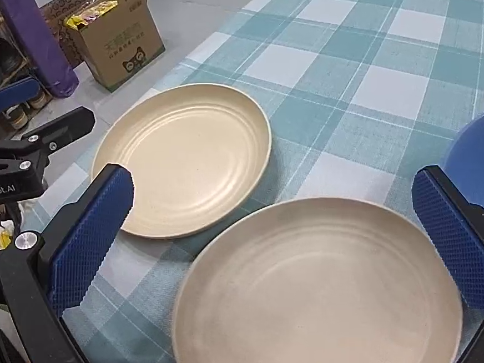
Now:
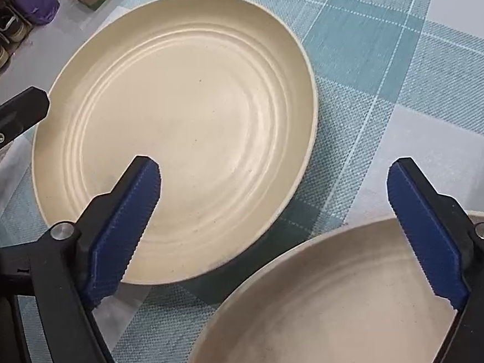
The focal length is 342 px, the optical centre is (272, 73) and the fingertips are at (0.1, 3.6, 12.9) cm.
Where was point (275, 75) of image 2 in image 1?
[250, 134]
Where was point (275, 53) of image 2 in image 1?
[251, 121]
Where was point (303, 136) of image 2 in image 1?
[260, 163]
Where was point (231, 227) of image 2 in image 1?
[213, 213]
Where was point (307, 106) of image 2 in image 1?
[264, 151]
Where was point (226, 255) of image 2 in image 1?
[204, 223]
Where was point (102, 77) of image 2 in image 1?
[138, 134]
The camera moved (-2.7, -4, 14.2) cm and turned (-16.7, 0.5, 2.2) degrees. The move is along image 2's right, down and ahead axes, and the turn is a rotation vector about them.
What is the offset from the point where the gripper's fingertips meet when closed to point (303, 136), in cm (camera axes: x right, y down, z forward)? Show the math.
Match in image 1: (260, 163)
Lens distortion: small
Without the rotation = (260, 163) rotated by (16.7, -0.5, -2.2) degrees = (259, 62)
Shift in y = 62 - 136 = -74 px
Pixels from centre = 62 - 73 = -11 px
Depth = (focal length × move down - pixels from centre × move ahead) / shift = (342 × (-4) - (-11) × 14.2) / (-74) = (-1368 - (-156.2)) / (-74) = -1211.8 / (-74) = 16.4 cm
Right of the camera = (x - centre x) × depth / focal length = (303 - 272) × 16.4 / 342 = 1.5 cm
Down from the camera = (y - centre y) × depth / focal length = (136 - 73) × 16.4 / 342 = 3.0 cm
Offset = (right, down, depth) - fingertips = (1.5, 3.0, 16.4) - (0.1, 3.6, 12.9) = (1.4, -0.6, 3.5) cm
Between the fingers? no
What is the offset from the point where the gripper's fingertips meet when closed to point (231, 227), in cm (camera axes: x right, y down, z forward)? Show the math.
Match in image 1: (213, 213)
Lens distortion: large, but it has little effect on this depth
Without the rotation = (213, 213) rotated by (16.7, -0.5, -2.2) degrees = (217, 108)
Shift in y = 108 - 227 = -119 px
Pixels from centre = 108 - 73 = 35 px
Depth = (focal length × move down - pixels from centre × move ahead) / shift = (342 × (-4) - 35 × 14.2) / (-119) = (-1368 - 497) / (-119) = -1865 / (-119) = 15.7 cm
Right of the camera ≈ -2.1 cm
Down from the camera ≈ 7.7 cm
Offset = (right, down, depth) - fingertips = (-2.1, 7.7, 15.7) - (0.1, 3.6, 12.9) = (-2.2, 4.1, 2.8) cm
Between the fingers? no
